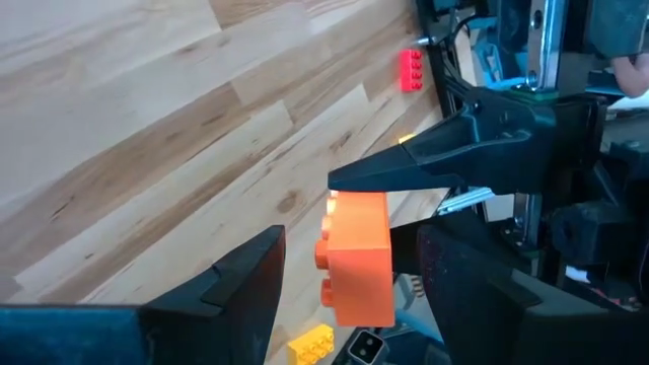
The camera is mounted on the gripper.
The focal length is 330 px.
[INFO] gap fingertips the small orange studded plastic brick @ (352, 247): 0.01 meters.
